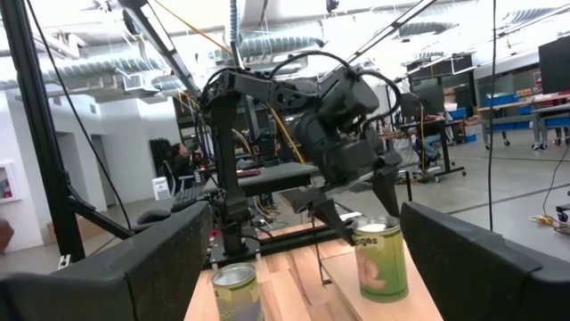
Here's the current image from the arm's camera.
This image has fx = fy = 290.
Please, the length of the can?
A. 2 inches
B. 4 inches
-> B. 4 inches
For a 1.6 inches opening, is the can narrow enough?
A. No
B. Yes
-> A. No
